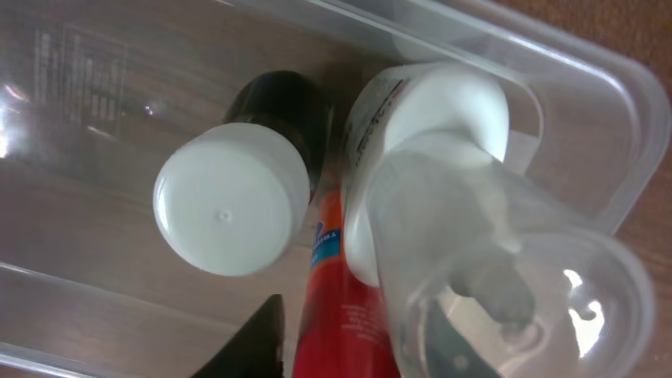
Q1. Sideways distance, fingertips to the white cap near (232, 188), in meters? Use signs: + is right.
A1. -0.02

